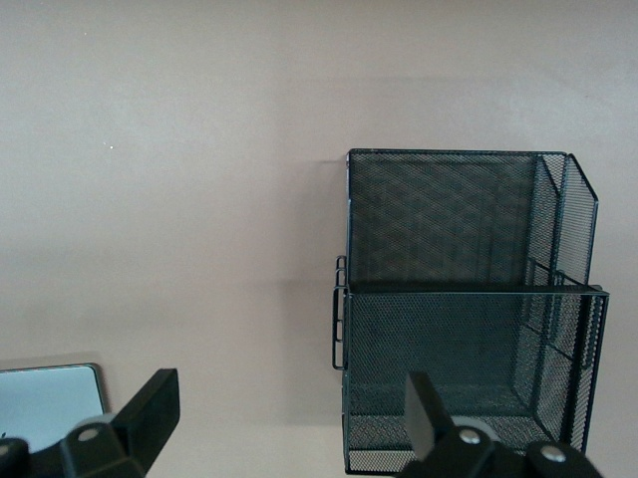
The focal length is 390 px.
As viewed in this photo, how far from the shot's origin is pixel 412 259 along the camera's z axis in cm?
50.7

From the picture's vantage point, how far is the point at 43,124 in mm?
480

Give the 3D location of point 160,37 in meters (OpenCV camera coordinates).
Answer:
(-0.193, -0.246, 0.461)

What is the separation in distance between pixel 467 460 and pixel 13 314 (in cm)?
63.3

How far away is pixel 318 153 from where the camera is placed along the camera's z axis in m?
0.485

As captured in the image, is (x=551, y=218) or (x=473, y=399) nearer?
(x=551, y=218)

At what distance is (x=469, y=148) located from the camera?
482 mm

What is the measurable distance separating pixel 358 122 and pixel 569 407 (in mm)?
399

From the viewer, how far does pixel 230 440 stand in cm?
56.1

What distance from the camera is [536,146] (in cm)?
48.1

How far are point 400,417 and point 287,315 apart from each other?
0.190 m

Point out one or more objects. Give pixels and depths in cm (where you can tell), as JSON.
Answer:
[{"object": "black wire-mesh basket", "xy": [449, 289]}, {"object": "shut silver laptop", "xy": [50, 399], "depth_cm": 54.3}]

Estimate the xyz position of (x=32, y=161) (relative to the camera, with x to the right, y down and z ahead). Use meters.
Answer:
(-0.370, -0.101, 0.489)

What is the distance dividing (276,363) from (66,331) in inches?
11.65

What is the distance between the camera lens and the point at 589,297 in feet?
1.240

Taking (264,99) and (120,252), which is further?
(120,252)

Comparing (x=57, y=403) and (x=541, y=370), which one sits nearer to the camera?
(x=541, y=370)

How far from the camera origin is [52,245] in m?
0.509
